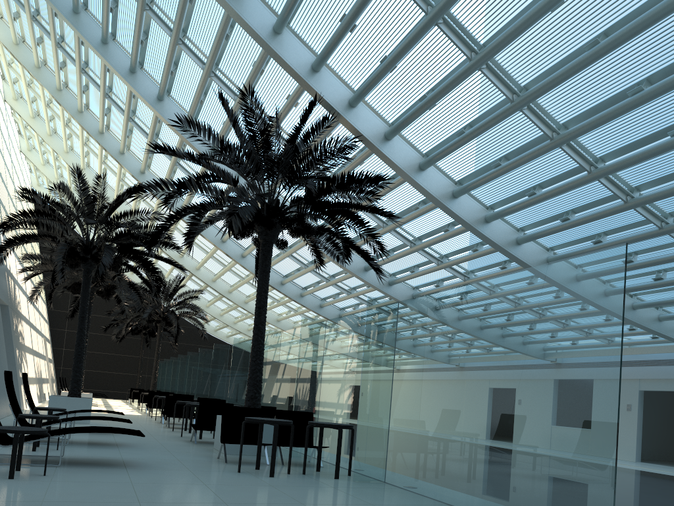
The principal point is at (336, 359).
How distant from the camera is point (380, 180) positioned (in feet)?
36.6

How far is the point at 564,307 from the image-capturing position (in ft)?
17.8

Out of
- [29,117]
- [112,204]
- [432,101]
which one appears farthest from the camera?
[29,117]

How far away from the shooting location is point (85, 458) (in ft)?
26.6

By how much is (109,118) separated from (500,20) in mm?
25665

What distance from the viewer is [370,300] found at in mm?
8285

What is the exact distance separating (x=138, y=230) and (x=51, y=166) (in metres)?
21.8

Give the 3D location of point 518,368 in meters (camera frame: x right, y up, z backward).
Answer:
(1.87, -0.09, -5.93)

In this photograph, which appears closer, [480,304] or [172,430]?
[480,304]

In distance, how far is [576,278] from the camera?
5324 millimetres

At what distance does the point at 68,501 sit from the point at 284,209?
22.7ft

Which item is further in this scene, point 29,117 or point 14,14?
point 29,117

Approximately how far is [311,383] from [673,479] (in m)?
8.90

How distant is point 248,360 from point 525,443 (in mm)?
11434

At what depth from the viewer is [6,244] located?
46.3 ft

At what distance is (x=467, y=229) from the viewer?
12.7m

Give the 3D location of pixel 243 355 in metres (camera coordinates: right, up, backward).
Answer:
(-2.65, 0.13, -16.19)

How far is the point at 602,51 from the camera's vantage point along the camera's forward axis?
304 inches

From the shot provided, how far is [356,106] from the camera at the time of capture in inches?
451

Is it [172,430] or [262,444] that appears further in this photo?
[172,430]

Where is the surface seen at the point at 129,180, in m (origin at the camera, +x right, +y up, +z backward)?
(-8.79, 7.60, -24.30)

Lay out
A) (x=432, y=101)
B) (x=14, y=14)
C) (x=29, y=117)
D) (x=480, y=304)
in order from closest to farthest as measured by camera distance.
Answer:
(x=480, y=304) < (x=432, y=101) < (x=14, y=14) < (x=29, y=117)

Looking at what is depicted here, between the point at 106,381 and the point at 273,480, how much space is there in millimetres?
33867
